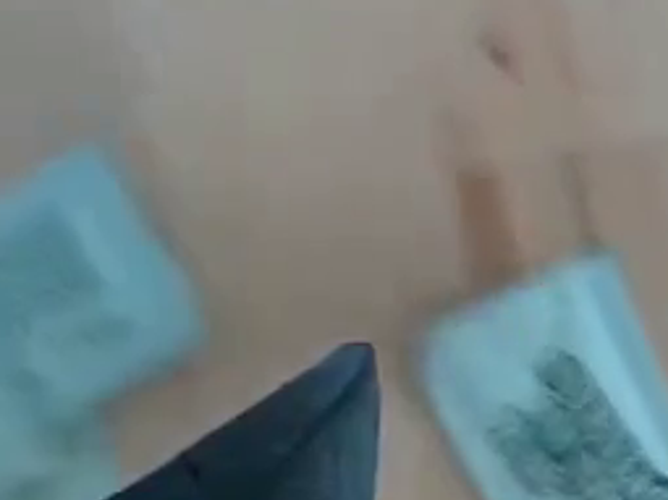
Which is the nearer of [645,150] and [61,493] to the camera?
[645,150]

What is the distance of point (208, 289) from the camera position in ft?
0.46

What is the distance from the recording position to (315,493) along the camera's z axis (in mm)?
82

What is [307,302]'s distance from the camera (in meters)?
0.14

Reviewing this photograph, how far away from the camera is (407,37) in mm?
128

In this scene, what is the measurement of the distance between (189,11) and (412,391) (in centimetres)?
6.8

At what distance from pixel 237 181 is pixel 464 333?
0.04 metres

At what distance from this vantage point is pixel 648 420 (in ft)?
0.43

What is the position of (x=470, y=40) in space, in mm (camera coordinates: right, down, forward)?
(21, -32, 127)

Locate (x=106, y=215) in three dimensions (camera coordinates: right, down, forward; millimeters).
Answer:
(-34, -5, 141)

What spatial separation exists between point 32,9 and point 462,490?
100 millimetres

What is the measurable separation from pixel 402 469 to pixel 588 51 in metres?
0.07

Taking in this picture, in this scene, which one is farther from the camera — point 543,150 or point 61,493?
point 61,493

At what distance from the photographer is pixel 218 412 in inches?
5.65

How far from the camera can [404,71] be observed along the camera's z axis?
0.13 metres

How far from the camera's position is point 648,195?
0.412 feet

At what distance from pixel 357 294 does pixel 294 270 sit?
0.41 inches

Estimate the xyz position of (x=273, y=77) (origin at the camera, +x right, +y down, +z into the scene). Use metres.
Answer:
(-0.008, -0.026, 0.133)

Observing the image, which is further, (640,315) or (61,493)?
(61,493)

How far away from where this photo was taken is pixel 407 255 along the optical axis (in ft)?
0.44
